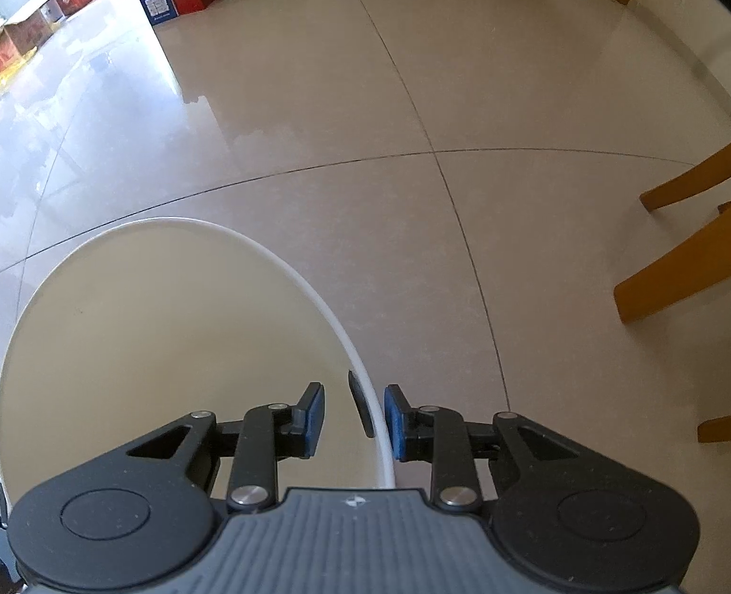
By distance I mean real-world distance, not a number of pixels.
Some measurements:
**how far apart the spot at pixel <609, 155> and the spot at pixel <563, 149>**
4.5 inches

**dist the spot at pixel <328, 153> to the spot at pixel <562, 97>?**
19.7 inches

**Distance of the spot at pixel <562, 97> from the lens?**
21.9 inches

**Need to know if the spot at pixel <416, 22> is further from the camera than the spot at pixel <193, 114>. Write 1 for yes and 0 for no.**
1

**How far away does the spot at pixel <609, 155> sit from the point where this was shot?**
20.0 inches

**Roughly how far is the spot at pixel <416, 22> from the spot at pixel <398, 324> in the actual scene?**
28.3 inches

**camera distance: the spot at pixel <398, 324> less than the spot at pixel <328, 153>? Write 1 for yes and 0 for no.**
1

